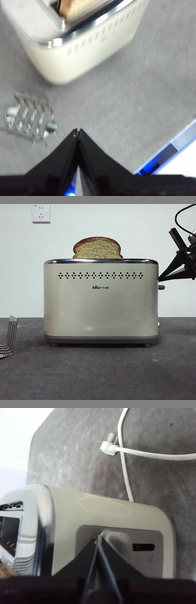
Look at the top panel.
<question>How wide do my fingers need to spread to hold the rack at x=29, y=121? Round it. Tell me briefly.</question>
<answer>In reality, the rack at x=29, y=121 is 12 centimeters wide.</answer>
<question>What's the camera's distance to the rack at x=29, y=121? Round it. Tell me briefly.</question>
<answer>In this image, the depth of the rack at x=29, y=121 is roughly 44 centimeters.</answer>
